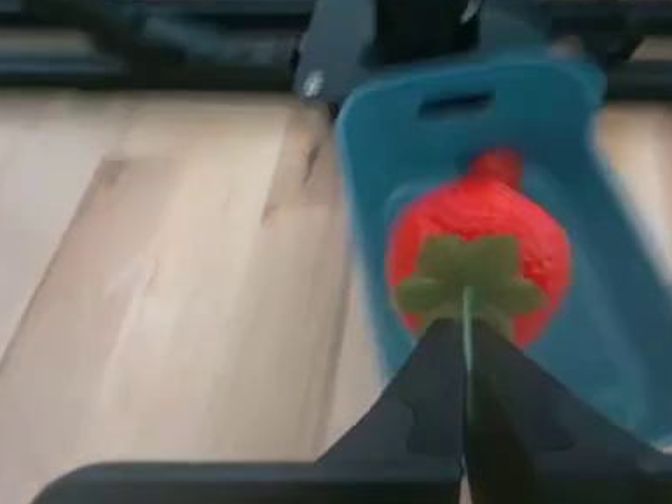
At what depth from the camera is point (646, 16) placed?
0.946 ft

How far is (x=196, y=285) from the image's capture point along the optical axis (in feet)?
0.842

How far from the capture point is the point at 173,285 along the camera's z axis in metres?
0.259

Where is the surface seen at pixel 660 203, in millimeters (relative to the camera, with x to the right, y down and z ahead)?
(150, -23, 243)

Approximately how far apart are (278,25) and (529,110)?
0.170m

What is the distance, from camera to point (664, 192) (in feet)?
0.805

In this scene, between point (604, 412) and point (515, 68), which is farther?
point (515, 68)

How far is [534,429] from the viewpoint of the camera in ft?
0.202

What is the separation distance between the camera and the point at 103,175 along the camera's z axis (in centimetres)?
30.2

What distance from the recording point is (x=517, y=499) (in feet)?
0.207

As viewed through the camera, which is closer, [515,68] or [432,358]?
[432,358]

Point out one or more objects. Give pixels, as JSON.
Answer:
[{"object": "teal tupperware", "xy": [569, 300]}]

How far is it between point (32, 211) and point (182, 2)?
0.486 feet

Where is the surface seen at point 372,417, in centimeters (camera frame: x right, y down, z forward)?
(0.5, 2.0, 6.7)

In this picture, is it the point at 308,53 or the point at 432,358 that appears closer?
the point at 432,358

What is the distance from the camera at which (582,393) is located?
19.7cm

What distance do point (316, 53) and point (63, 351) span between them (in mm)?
180

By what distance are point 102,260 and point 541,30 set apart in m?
0.242
